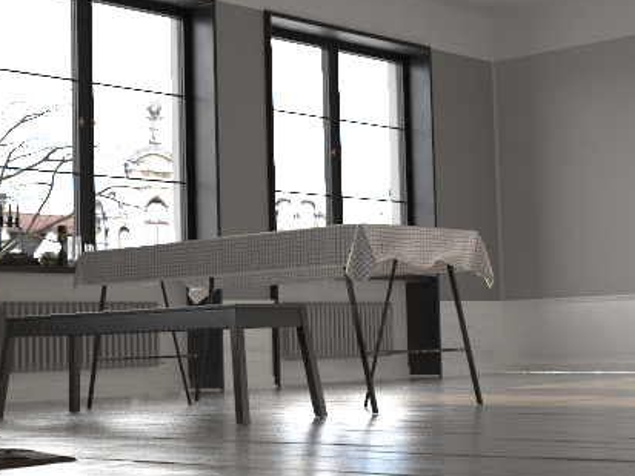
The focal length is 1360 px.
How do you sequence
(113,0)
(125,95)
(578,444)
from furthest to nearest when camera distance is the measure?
(125,95) → (113,0) → (578,444)

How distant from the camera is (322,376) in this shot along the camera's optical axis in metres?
10.1

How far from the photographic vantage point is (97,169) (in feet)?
155

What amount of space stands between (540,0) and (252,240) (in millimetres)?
5702

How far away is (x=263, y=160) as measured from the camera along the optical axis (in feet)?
30.9

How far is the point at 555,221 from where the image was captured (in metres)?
11.0

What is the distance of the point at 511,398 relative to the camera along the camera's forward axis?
6529 mm

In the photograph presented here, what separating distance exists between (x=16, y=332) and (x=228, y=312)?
1409 mm

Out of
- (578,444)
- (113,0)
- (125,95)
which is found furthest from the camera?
(125,95)

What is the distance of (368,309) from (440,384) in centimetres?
166

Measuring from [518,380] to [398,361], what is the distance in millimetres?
1658

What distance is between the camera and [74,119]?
8.57m

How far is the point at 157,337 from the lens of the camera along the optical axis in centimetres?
886

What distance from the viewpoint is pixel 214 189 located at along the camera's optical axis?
29.7 feet

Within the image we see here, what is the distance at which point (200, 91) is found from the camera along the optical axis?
918 cm

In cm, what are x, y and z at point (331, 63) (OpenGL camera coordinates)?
(11, 132, -1030)

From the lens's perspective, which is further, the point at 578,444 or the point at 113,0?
the point at 113,0

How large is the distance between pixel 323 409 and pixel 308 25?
4.93 meters

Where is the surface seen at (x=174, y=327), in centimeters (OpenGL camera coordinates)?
(-57, -36, -546)

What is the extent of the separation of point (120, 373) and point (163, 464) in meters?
5.32

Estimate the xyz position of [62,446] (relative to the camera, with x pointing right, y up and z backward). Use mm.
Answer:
(-799, -654, -4300)

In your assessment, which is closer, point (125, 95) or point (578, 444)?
point (578, 444)
